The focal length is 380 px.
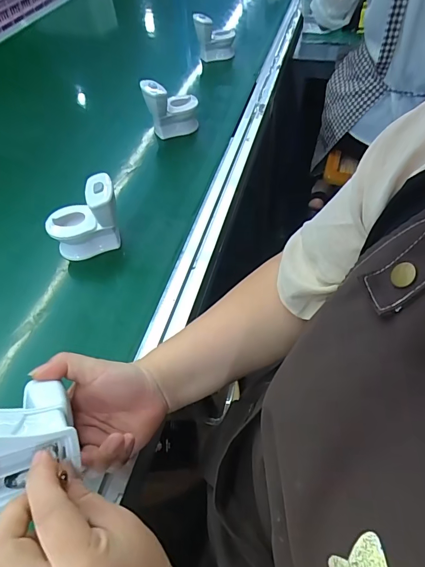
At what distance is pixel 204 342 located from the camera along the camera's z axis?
1.257 feet

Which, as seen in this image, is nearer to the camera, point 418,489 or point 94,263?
point 418,489

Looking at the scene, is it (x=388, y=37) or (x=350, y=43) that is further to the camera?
(x=350, y=43)

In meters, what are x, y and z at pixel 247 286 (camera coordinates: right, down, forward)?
(0.038, 0.003, 0.421)

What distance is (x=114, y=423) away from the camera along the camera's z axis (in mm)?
355

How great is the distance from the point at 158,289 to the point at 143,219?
0.14 meters

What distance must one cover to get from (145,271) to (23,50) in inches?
35.04

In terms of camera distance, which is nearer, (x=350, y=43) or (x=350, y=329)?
(x=350, y=329)

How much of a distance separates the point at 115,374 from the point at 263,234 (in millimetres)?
1371

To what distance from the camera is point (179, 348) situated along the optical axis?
379mm

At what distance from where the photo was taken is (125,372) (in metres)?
0.36

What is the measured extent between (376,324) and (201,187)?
52.6 cm

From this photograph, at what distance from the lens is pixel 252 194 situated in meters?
1.47

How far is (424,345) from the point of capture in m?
0.21

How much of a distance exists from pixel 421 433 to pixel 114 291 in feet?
1.34

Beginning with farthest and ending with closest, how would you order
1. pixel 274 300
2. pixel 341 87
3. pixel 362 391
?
1. pixel 341 87
2. pixel 274 300
3. pixel 362 391

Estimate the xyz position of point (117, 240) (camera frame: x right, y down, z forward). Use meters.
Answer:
(-0.139, -0.063, 0.556)

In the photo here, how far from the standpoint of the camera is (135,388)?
1.152ft

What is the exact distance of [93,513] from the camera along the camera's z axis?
24.1cm

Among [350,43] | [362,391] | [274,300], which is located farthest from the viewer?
[350,43]

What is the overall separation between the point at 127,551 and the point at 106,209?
1.264 feet

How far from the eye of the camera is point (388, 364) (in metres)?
0.22

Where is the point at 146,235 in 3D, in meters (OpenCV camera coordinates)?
(-0.103, -0.075, 0.595)
